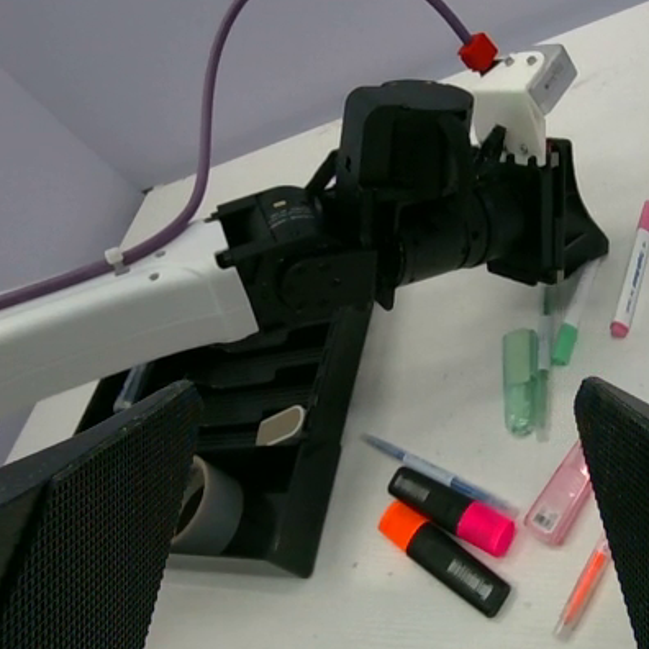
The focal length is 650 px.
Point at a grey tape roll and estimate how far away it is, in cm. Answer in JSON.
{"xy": [210, 515], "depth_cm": 52.5}
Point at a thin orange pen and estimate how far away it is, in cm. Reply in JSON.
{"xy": [597, 564], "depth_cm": 38.0}
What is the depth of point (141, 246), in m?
0.35
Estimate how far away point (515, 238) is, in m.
0.43
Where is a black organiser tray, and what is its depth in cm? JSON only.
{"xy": [251, 379], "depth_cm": 64.0}
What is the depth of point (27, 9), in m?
0.86
